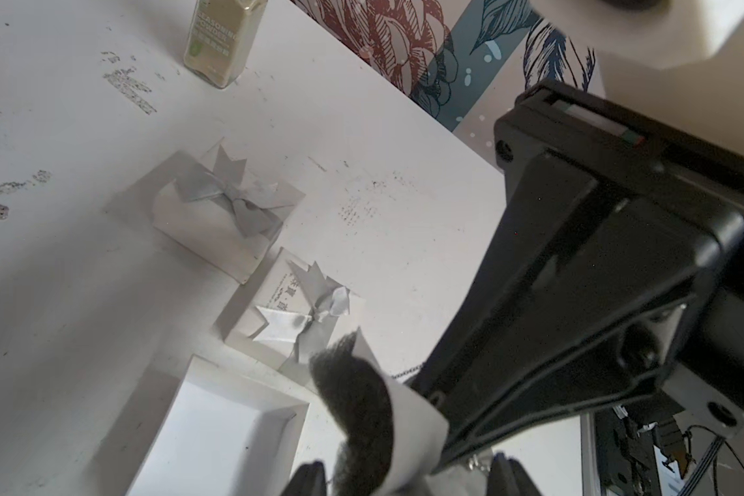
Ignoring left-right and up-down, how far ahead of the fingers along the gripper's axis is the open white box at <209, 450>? 10.4 centimetres
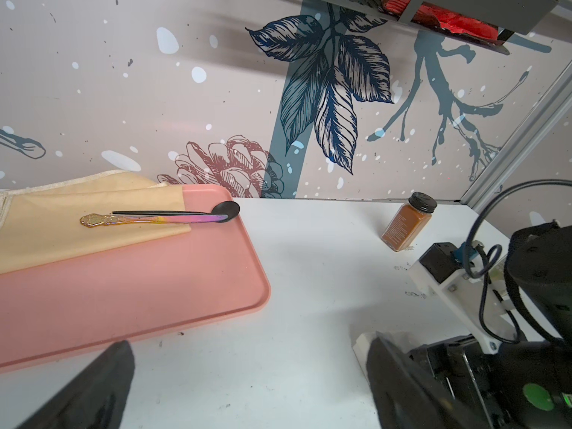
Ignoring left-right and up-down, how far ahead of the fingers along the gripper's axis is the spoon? 30.7 centimetres
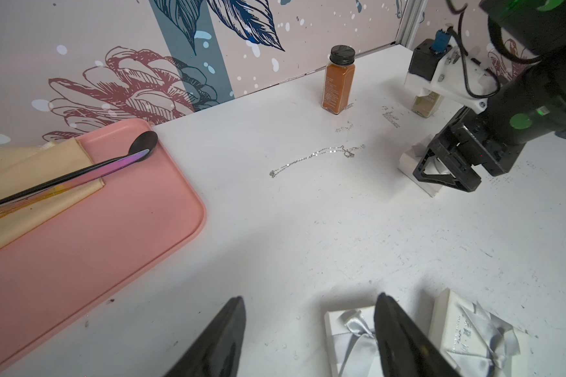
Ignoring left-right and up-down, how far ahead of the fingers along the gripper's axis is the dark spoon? 23.4 centimetres
